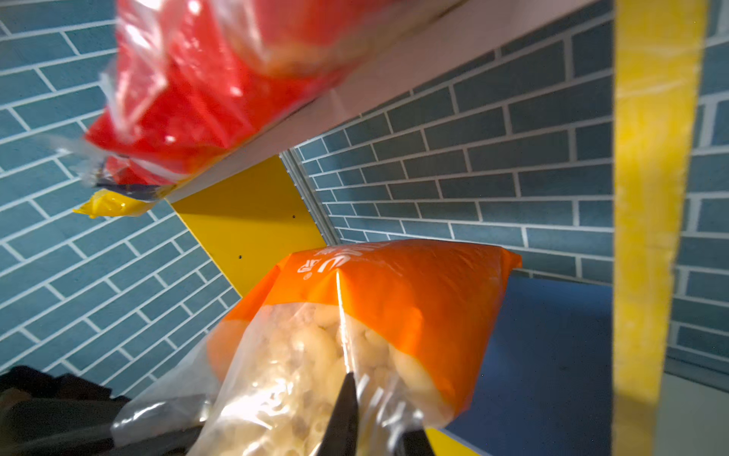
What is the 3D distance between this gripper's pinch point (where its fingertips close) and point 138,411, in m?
0.092

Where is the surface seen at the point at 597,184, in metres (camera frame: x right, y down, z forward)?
(0.259, -0.059, 0.294)

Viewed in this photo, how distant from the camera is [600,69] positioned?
244 mm

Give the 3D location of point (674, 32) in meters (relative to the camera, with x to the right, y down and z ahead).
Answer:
(0.061, -0.039, 0.052)

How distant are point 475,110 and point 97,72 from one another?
677 millimetres

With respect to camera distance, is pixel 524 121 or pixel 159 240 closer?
pixel 524 121

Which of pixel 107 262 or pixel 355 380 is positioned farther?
pixel 107 262

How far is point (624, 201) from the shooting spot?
0.231 feet

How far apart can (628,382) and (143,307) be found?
2.449 ft

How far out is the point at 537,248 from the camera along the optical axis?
387 millimetres

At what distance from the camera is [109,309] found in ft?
1.696

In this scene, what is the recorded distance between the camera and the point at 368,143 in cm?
50.8

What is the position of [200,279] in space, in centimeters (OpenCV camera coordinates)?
(-40.9, 9.3, 61.6)

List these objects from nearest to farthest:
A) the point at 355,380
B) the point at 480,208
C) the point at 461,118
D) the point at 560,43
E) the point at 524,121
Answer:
the point at 355,380 < the point at 560,43 < the point at 524,121 < the point at 461,118 < the point at 480,208

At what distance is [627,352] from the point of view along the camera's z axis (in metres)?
0.091

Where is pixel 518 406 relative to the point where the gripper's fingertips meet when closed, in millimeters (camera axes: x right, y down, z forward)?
(132, 88, 134)

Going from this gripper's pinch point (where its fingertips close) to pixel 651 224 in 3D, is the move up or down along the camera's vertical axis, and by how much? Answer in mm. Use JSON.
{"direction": "up", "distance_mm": 54}

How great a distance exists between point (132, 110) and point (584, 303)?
14.64 inches

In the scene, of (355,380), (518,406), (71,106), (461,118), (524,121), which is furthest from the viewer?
(71,106)

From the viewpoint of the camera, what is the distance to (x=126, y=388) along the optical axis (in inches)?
21.37

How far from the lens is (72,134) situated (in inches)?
18.41

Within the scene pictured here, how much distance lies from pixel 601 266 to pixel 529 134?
0.191 metres

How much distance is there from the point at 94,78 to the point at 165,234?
0.290 meters

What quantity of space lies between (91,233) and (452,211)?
684 mm

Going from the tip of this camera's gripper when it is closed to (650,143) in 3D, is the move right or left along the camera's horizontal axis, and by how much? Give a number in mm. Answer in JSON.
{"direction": "right", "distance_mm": 68}

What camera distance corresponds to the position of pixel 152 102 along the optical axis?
59mm
